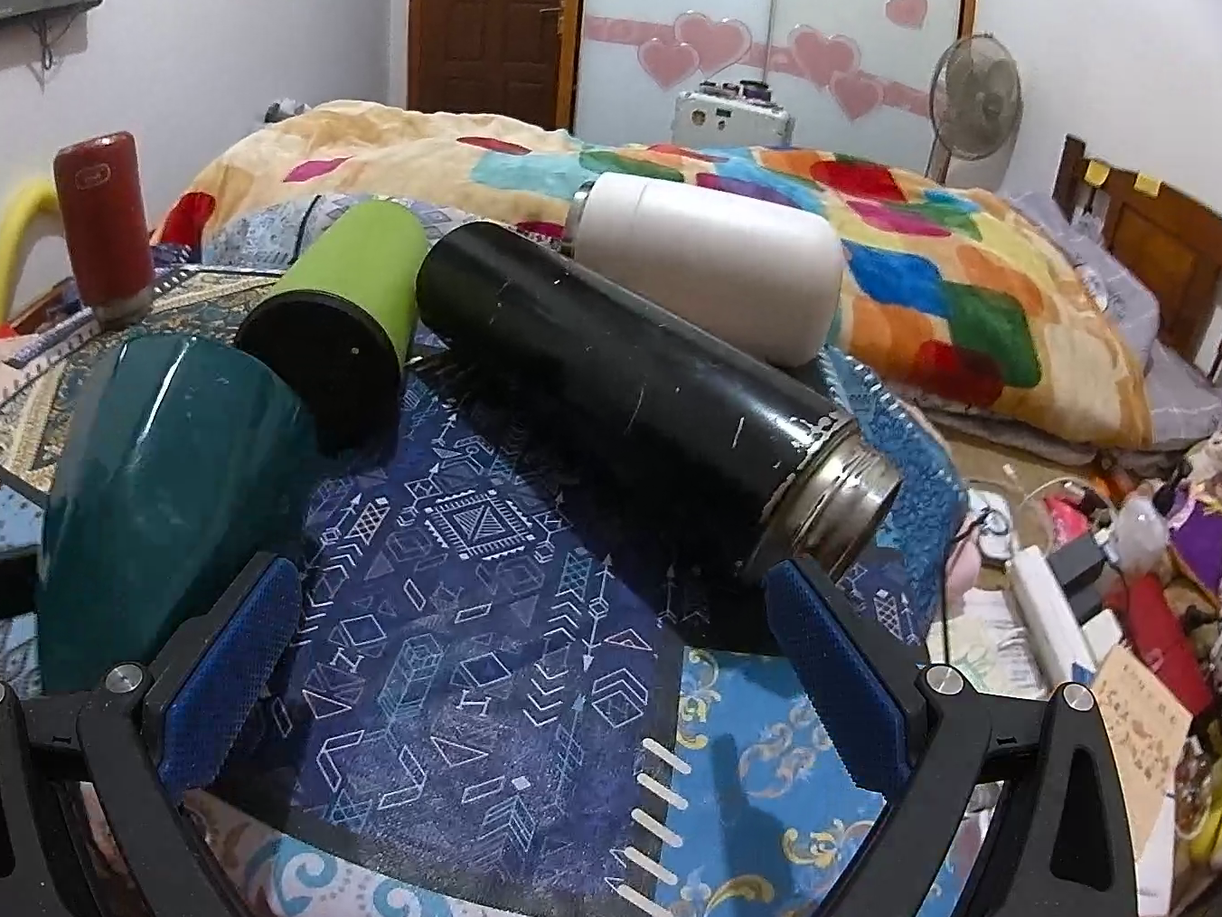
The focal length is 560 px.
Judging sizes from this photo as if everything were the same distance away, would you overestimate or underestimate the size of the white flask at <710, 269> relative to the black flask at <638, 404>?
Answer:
underestimate
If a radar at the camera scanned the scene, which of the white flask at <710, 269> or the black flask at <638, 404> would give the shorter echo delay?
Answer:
the black flask
